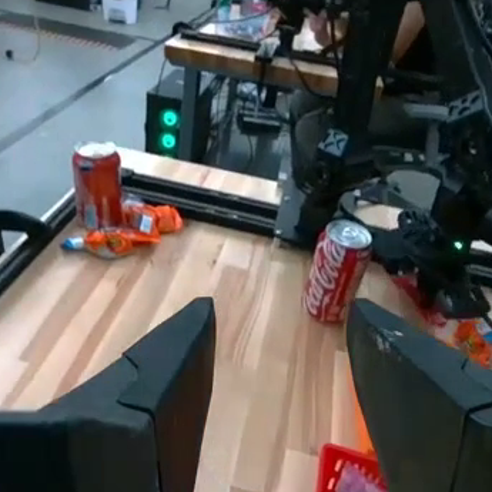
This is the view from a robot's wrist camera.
Side of the orange basket at (337, 457) with respect to the end effector: left or right? -> right
Looking through the gripper camera, what's the vertical distance between the gripper's aim line and the orange basket at (337, 457)? -> 10.1 in down
is the red can at (344, 244) left of the jaws -> no
would 10 in of forward travel leave the gripper short of the red can at (344, 244) -> yes
Still short of the orange basket at (337, 457) after the jaws advance 6 in straight ahead? -> yes
